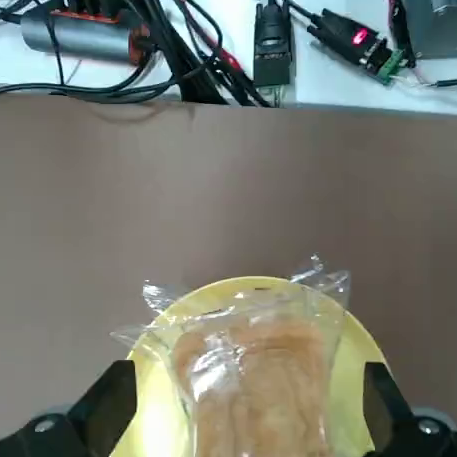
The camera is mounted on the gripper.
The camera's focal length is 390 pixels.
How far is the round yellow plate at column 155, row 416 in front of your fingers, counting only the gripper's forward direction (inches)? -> 3.7 in.
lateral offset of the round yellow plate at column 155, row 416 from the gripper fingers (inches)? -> Left 2.9 in.
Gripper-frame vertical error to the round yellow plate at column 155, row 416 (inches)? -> Down 3.2 in.
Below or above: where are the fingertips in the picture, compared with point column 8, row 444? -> Above.
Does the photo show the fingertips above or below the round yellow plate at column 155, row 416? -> Above.
